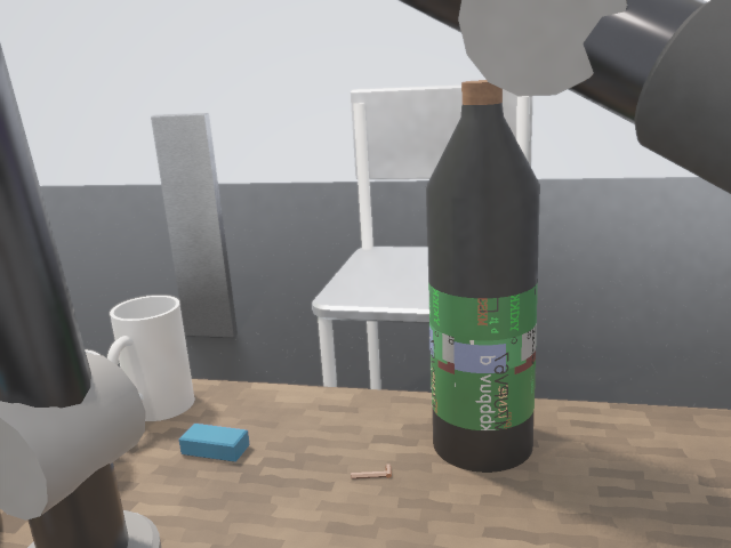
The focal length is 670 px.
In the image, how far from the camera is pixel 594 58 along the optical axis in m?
0.284

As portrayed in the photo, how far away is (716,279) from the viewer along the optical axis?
2.639 meters

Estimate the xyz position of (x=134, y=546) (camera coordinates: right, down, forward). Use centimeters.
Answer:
(-15.4, 18.1, 44.8)

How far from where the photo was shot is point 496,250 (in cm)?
49.6

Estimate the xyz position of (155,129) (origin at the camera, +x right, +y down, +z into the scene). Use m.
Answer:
(-0.675, -0.465, 2.165)

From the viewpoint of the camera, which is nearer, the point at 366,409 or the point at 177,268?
the point at 366,409

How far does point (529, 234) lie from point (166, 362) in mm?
370

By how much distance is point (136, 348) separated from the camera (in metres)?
0.643

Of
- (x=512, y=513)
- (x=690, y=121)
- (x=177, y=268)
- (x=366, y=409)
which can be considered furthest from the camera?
(x=177, y=268)

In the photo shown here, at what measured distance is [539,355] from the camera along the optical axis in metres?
2.101

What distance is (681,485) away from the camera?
0.528 metres

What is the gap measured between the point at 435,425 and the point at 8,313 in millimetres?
351

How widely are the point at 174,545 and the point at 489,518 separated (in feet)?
0.772

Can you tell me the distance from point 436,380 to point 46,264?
316 millimetres

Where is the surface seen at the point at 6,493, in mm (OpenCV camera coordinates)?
(-209, 128, 391)

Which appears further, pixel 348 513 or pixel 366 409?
pixel 366 409

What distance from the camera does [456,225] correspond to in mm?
498

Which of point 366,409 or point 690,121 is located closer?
point 690,121

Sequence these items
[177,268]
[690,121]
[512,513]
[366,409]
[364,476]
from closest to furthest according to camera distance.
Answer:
[690,121] → [512,513] → [364,476] → [366,409] → [177,268]

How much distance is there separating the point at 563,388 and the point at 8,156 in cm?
175.7

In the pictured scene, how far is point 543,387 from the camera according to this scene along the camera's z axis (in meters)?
1.911

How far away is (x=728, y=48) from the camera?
24.4 cm

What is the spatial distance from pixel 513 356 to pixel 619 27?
30.3 cm
